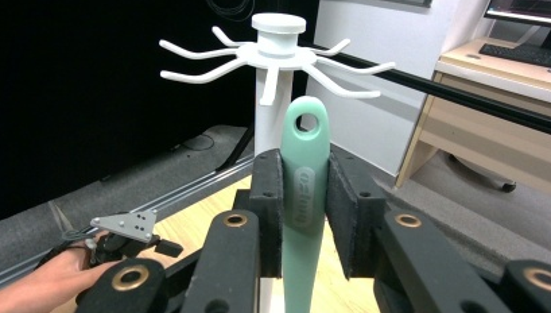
If I'm looking through this camera, how far away is the spot at (532, 93)? Tell me briefly.
Somewhere near 1020 mm.
i need the depth for the mint-green spatula seen at (303, 196)
Tell me briefly.
The depth is 108 mm.
Give me the depth of the spot at (82, 246). Tell me briefly.
About 372 mm.
dist the spot at (363, 228) to the mint-green spatula seen at (303, 196)? Tell me briefly.
Roughly 34 mm in a straight line.
How far into the scene is the spot at (540, 153), counting from the camera? Tell me briefly.
It's about 1120 mm away.
What depth does the camera see the spot at (451, 235) at? Tell me briefly.
Looks like 1371 mm.
How far back from the lens is the spot at (77, 108)? Tell me briefly.
1182 mm from the camera.
I'd like the distance from the camera to the spot at (363, 228). Tell me briefly.
Somewhere near 76 mm.
